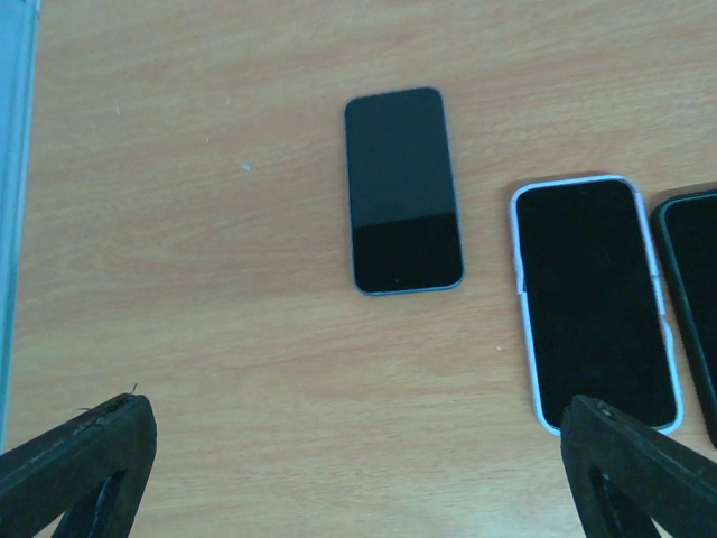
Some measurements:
* **camera range to point [331, 463]:** 27 cm
* **point [178, 411] distance to camera:** 30 cm
* **front-most of point [680, 286], point [659, 83]:** point [680, 286]
